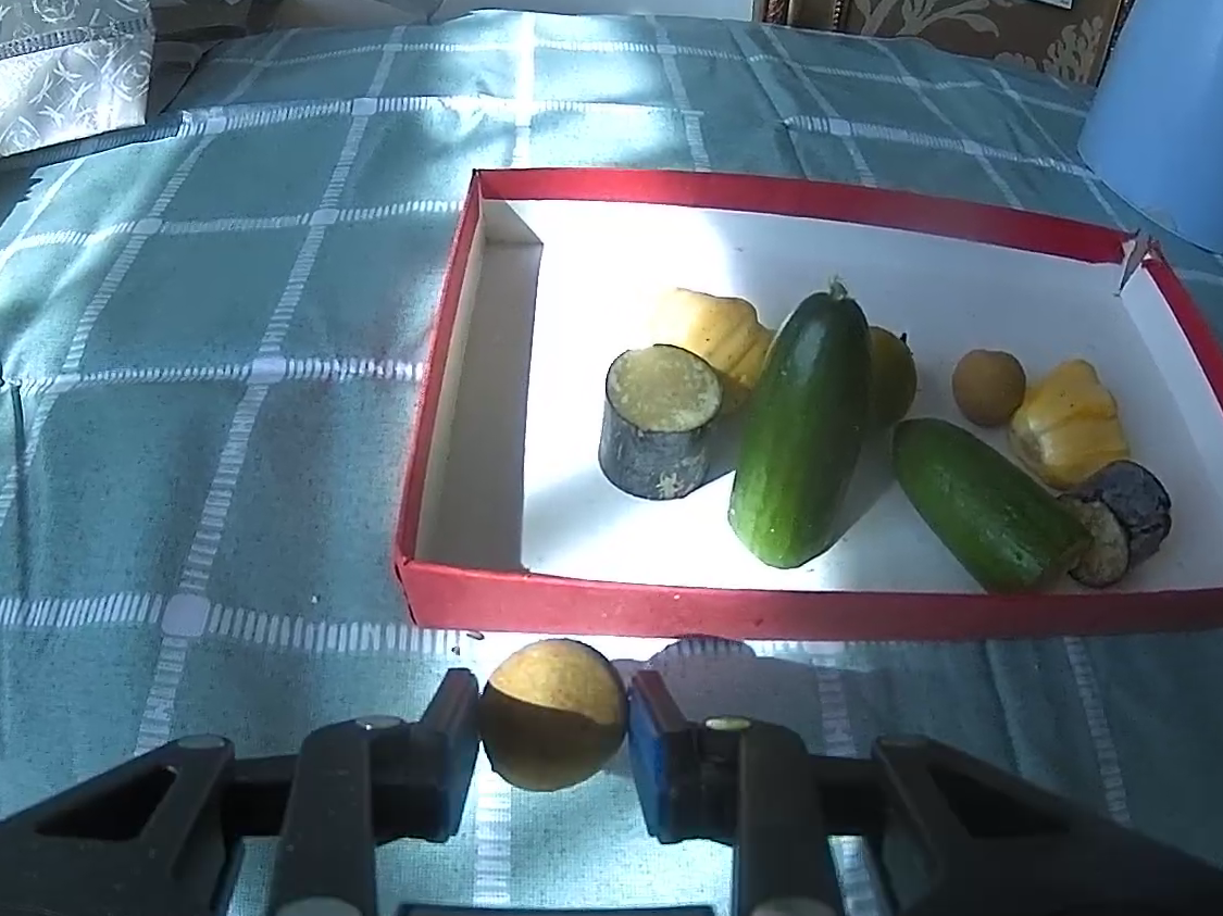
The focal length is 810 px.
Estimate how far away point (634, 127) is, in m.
0.40
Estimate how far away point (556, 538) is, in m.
0.23
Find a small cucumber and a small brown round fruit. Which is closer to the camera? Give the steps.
Small cucumber: pixel (996, 518), depth ≈ 20.8 cm
Small brown round fruit: pixel (556, 700), depth ≈ 14.2 cm
Comparison: 14.2 < 20.8
Closer: small brown round fruit
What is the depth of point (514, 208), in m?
0.31
